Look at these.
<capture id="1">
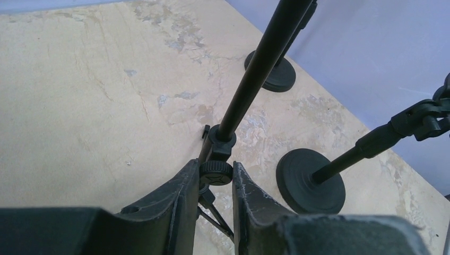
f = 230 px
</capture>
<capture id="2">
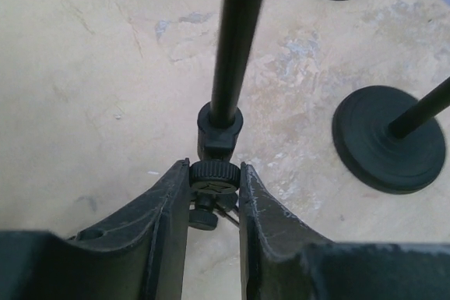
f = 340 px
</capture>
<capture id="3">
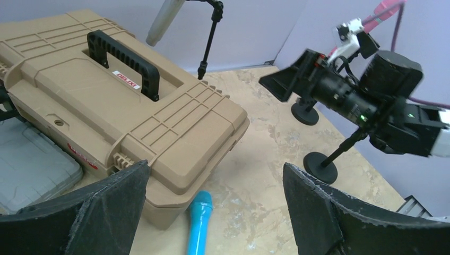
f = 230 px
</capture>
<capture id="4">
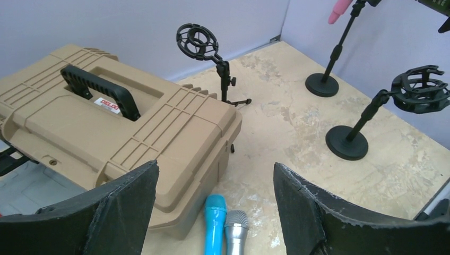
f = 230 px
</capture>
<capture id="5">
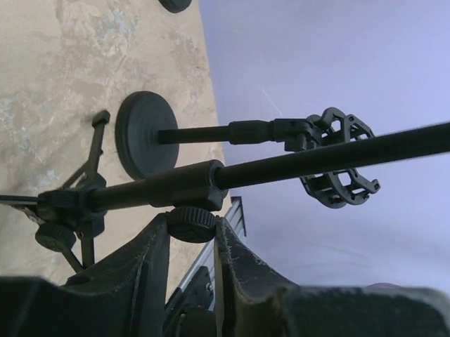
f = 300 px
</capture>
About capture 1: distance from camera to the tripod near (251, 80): 103 millimeters
